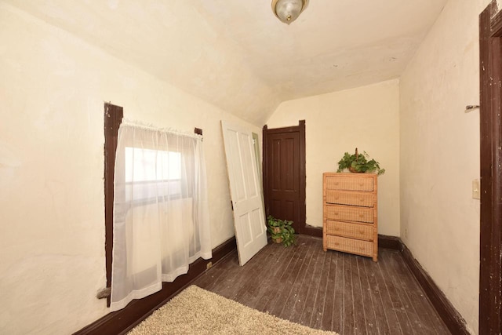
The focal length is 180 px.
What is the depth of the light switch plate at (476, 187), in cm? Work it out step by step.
Endpoints: (476, 178), (476, 199)
Physical size ≈ 13.8 cm
Size in pixels = 199 − 178 = 21 px
Distance = focal length × physical size / size in pixels = 180 × 13.8 / 21 = 118.3 cm
